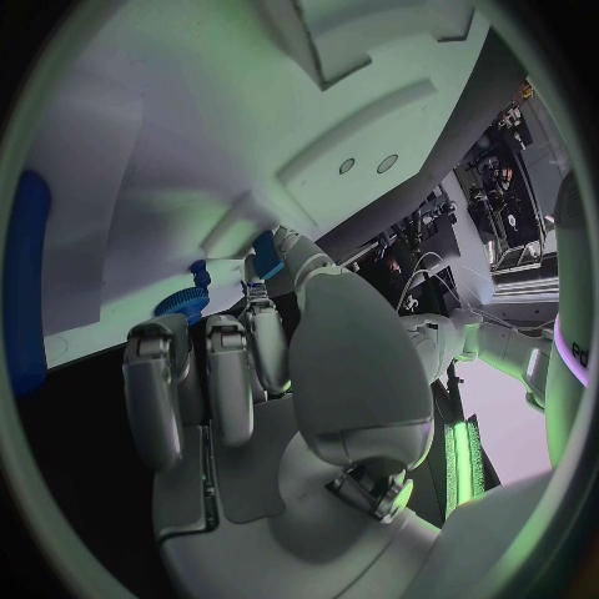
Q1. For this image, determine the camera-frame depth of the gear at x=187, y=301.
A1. Approximately 14.2 cm.

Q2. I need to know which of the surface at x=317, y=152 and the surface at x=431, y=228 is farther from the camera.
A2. The surface at x=431, y=228 is the farther one.

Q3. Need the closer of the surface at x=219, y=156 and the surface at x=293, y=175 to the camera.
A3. The surface at x=219, y=156.

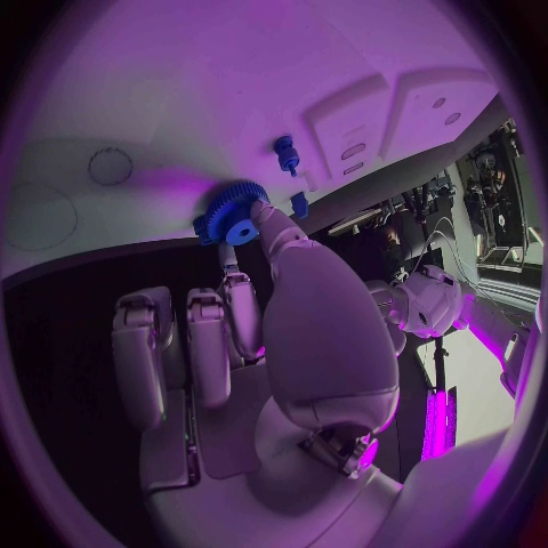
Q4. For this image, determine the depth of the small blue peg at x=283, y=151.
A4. Approximately 8.8 cm.

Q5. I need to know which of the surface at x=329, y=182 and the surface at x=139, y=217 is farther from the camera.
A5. The surface at x=329, y=182 is the farther one.

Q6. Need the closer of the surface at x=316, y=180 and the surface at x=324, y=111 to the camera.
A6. The surface at x=324, y=111.

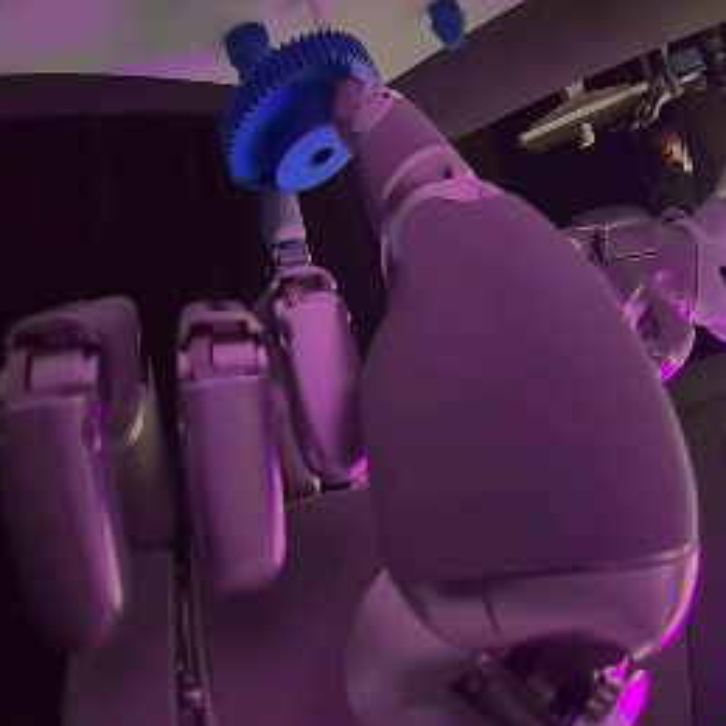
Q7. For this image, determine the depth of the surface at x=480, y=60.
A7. Approximately 29.6 cm.

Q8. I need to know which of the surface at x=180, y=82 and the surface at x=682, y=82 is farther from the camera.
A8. The surface at x=682, y=82 is the farther one.

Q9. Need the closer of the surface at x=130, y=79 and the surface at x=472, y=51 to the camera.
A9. The surface at x=130, y=79.

